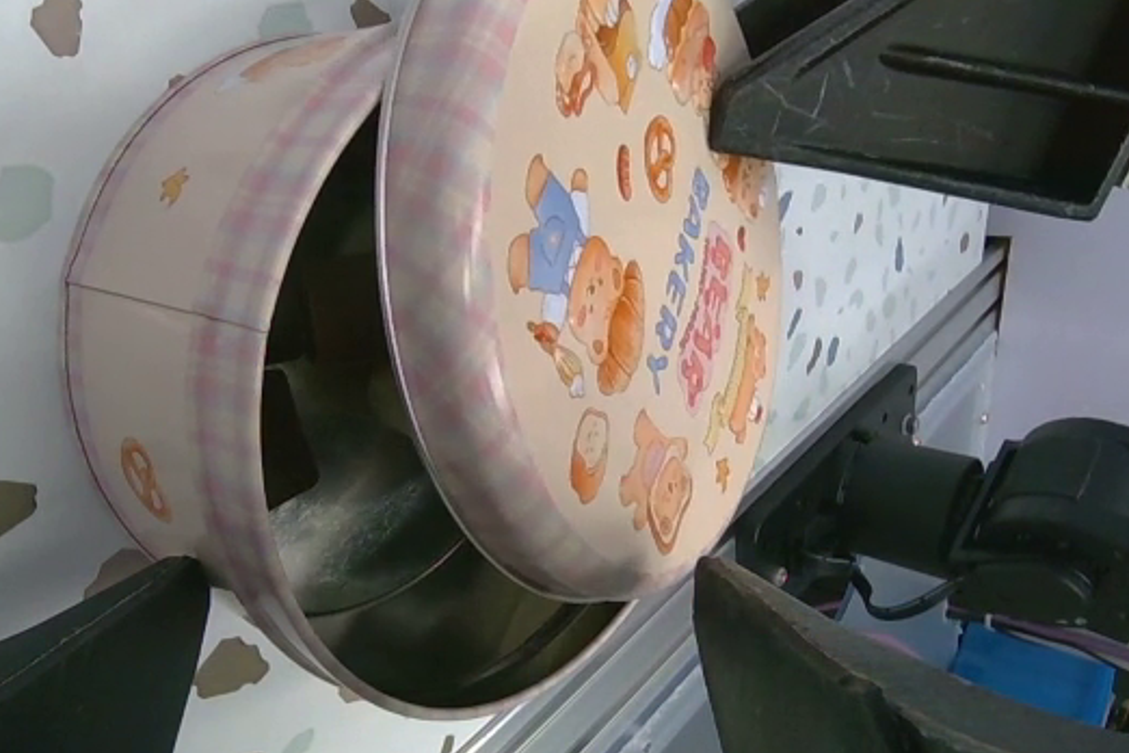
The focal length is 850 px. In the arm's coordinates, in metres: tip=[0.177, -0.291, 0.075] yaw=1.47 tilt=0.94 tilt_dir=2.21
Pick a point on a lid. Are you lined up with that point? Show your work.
Lid: at (580, 265)
Where the gripper would land if lowered vertically: (292, 505)
Error right in the picture ≈ 0.018 m
Error up in the picture ≈ 0.053 m
Picture right, in the arm's axes = (cos(yaw), sin(yaw)) = (cos(1.47), sin(1.47)) = (0.101, 0.995)
Picture up, in the arm's axes = (-sin(yaw), cos(yaw)) = (-0.995, 0.101)
Move = error right × picture right + error up × picture up = 0.018 × (0.101, 0.995) + 0.053 × (-0.995, 0.101) = (-0.051, 0.023) m
Goal = tip + move = (0.177, -0.291) + (-0.051, 0.023) = (0.126, -0.268) m
Distance to move = √((-0.051)² + 0.023²) = 0.056 m
Lined up (within 0.02 m)? 0.056 ≥ 0.02, so no
